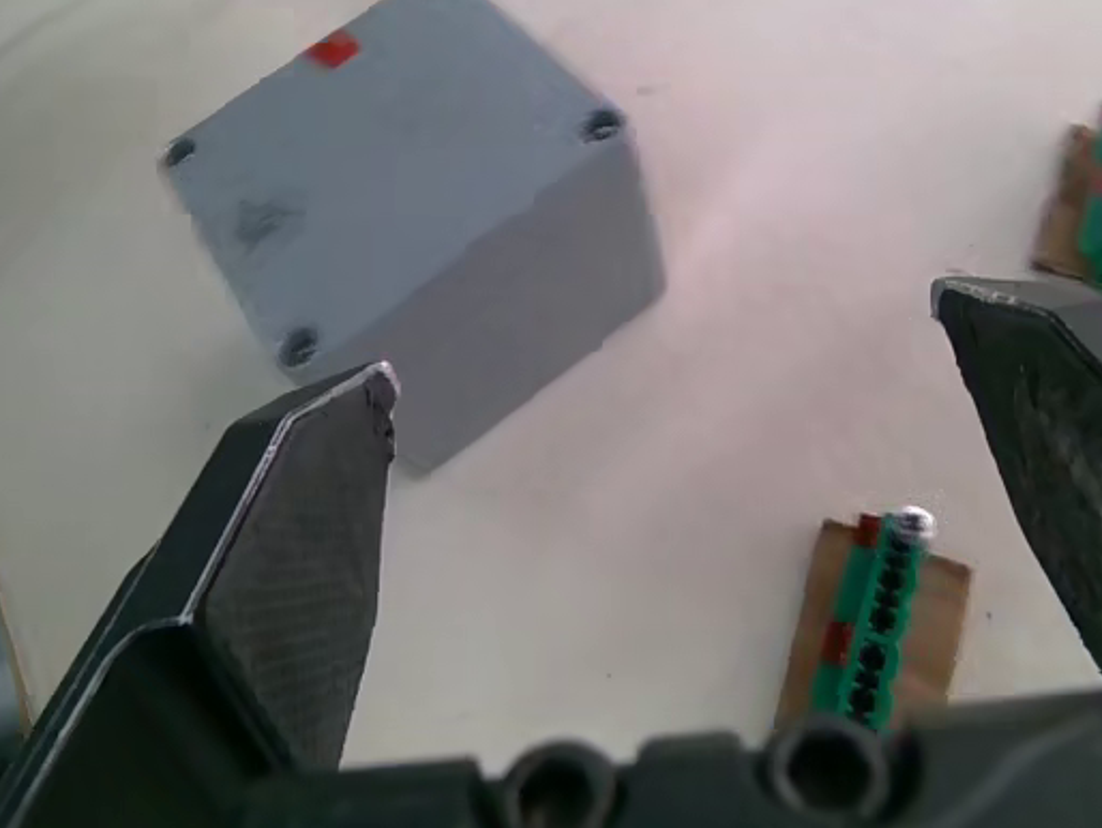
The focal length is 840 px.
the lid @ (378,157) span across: 73 mm
